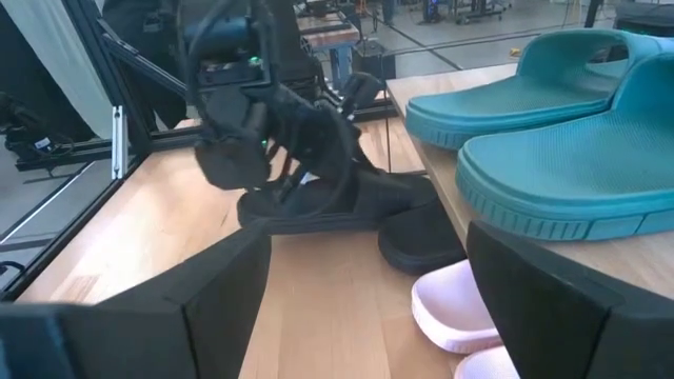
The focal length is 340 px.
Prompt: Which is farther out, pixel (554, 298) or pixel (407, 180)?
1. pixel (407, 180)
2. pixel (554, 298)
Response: 1. pixel (407, 180)

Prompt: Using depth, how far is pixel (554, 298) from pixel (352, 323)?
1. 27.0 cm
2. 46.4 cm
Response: 1. 27.0 cm

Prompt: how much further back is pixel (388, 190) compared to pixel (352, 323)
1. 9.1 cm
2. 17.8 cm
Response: 1. 9.1 cm

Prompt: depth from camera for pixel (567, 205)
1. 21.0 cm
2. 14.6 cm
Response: 2. 14.6 cm

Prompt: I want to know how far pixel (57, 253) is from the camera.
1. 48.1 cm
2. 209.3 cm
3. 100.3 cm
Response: 1. 48.1 cm

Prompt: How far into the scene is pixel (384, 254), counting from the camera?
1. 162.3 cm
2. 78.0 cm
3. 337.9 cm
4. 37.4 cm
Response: 4. 37.4 cm

